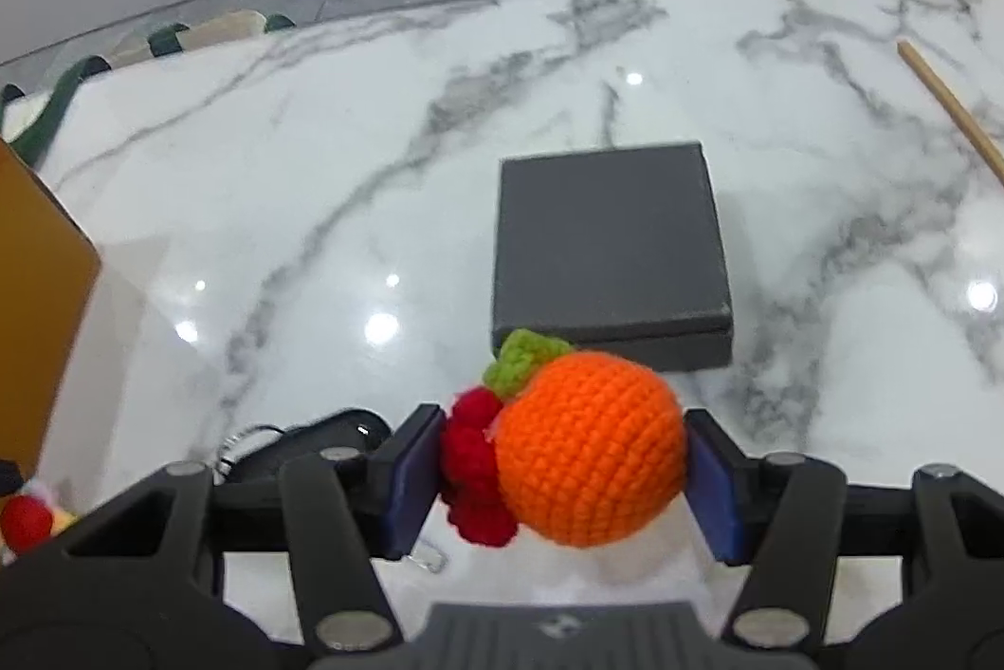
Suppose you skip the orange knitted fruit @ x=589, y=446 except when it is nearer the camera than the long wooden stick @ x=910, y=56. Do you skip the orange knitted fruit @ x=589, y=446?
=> No.
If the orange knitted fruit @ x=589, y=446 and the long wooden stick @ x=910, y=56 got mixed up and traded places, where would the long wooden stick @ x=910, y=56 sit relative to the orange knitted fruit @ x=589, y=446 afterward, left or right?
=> Left.
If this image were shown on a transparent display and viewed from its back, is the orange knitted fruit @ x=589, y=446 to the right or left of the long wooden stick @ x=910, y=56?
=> Right.
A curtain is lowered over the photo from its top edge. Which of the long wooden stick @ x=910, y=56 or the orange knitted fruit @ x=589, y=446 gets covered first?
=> The long wooden stick.
